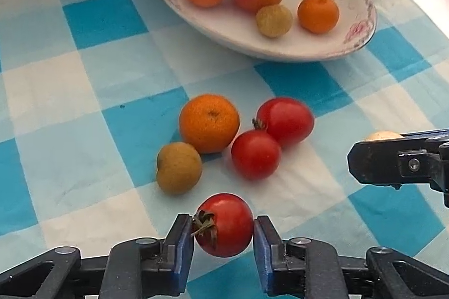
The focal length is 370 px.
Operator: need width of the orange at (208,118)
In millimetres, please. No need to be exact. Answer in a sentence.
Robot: The orange at (208,118) has a width of 32mm.
